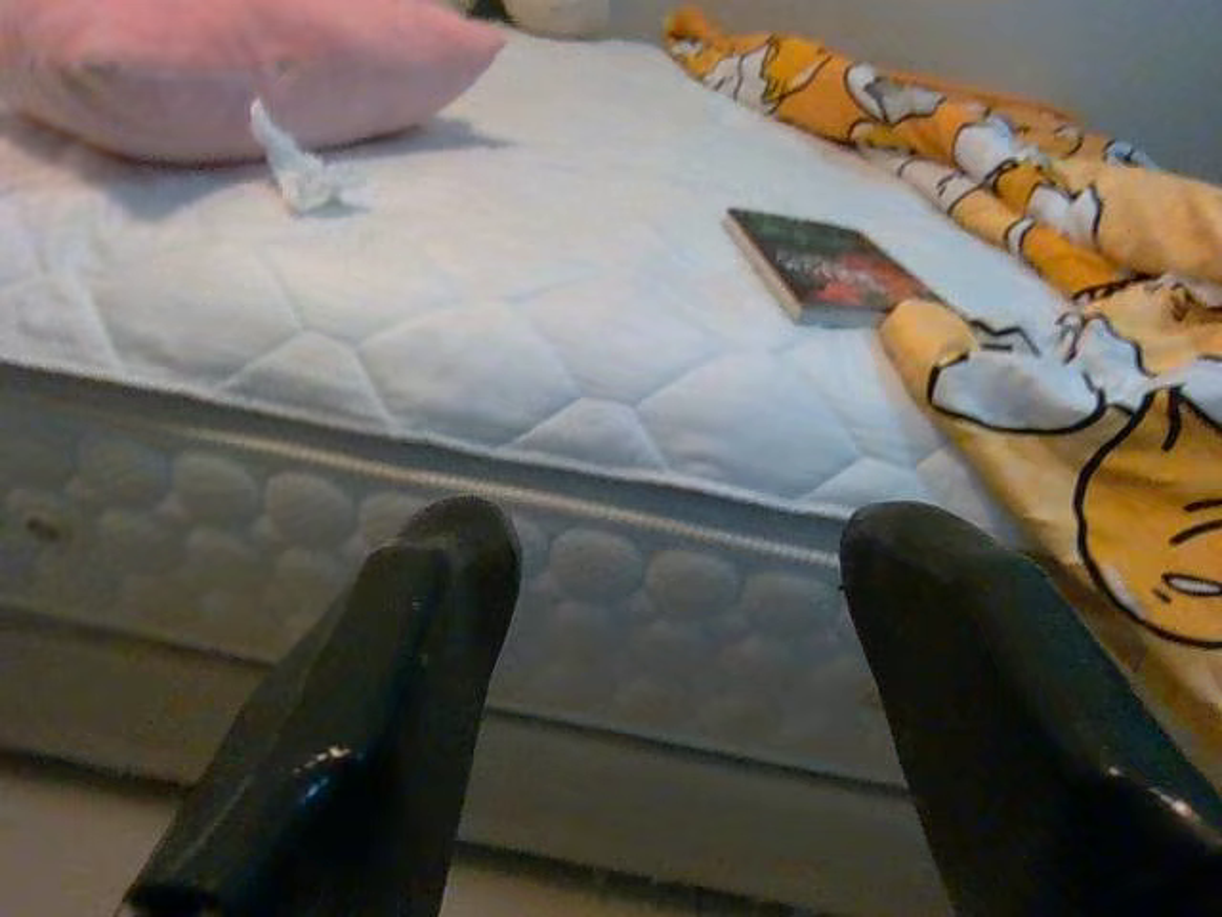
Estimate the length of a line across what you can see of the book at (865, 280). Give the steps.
Real span ≈ 14.7 cm
Opposite edges: (752, 262), (932, 292)
Apparent span = √((932 − 752)² + (292 − 262)²) = 182 px
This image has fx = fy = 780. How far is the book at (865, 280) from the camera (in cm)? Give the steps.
Depth = focal length × real span ÷ apparent span = 780 × 14.7 ÷ 182 = 63.0 cm
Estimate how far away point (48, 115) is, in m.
0.575
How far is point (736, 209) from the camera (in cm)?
72.6
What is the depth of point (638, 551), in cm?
53.0
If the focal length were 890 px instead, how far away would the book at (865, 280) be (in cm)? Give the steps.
Depth = focal length × real span ÷ apparent span = 890 × 14.7 ÷ 182 = 71.9 cm
